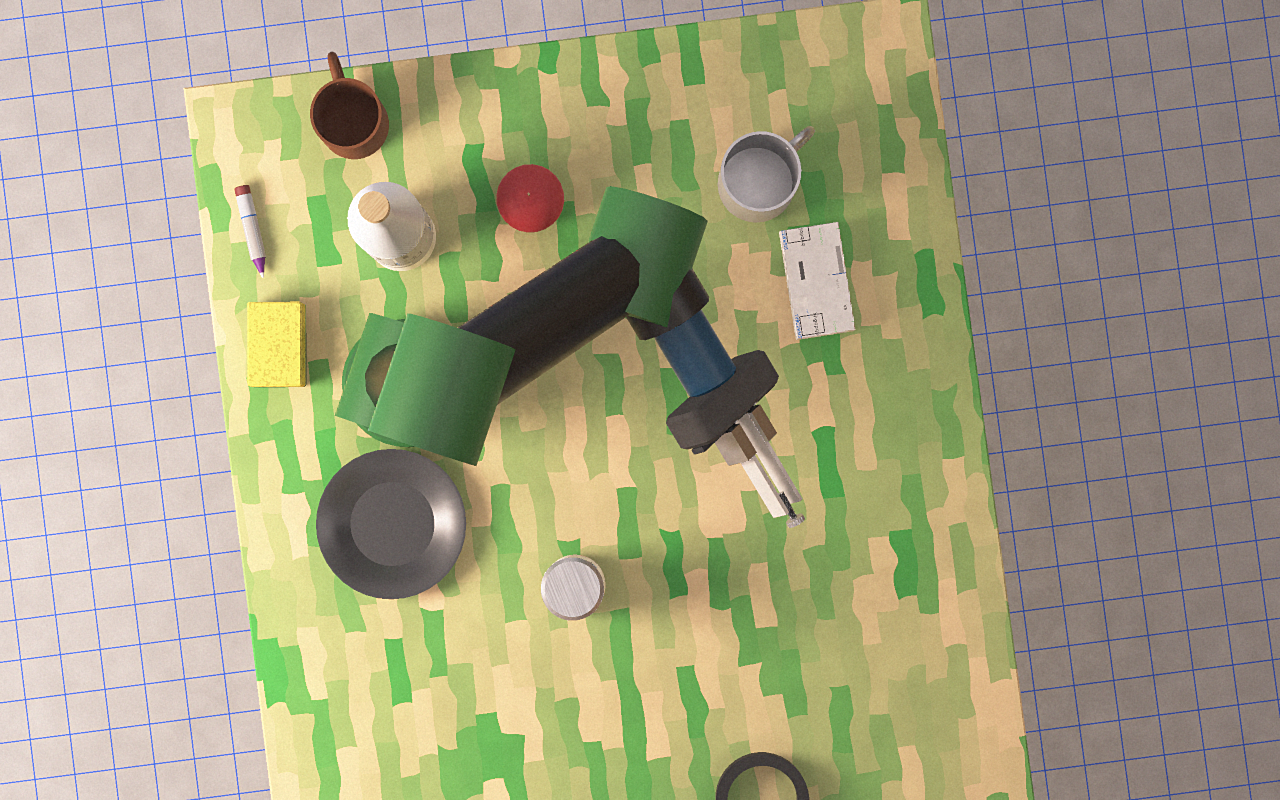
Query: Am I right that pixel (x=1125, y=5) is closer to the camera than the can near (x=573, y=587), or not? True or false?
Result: false
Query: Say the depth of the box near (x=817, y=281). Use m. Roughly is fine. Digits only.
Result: 2.8
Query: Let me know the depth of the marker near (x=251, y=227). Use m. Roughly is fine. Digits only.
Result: 2.8
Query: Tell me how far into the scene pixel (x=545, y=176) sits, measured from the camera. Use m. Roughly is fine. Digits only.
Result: 2.8
